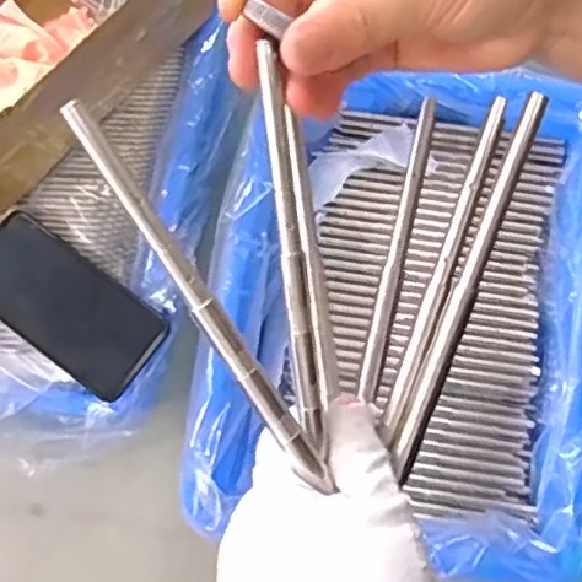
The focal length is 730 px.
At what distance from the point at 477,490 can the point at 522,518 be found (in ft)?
0.14

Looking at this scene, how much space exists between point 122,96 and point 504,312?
15.26 inches

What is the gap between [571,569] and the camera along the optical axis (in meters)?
0.54

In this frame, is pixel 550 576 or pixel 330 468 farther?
pixel 550 576

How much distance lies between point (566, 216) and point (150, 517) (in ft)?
1.50

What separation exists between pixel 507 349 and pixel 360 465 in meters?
0.43

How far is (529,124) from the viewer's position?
25.0cm

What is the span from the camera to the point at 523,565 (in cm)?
54.2

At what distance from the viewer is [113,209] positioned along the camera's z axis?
0.62m

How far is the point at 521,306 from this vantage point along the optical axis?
657mm

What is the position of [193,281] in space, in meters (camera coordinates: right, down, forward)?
(-0.030, -0.003, 0.231)

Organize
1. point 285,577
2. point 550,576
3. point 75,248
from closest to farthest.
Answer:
1. point 285,577
2. point 550,576
3. point 75,248

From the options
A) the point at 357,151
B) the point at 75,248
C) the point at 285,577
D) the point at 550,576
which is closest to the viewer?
the point at 285,577

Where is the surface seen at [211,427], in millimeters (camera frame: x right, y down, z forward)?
(-58, 100, 563)

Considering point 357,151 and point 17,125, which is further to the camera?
point 357,151

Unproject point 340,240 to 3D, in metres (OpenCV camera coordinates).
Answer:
(0.046, -0.048, 0.676)

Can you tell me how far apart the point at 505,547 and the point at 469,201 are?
1.193 ft

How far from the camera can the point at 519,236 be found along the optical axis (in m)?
0.67

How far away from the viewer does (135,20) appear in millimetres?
582

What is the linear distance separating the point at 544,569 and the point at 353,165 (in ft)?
1.20

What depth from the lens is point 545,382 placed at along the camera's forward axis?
64.7cm

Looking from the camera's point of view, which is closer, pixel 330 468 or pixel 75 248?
pixel 330 468

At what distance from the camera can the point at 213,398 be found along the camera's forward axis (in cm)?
56.2
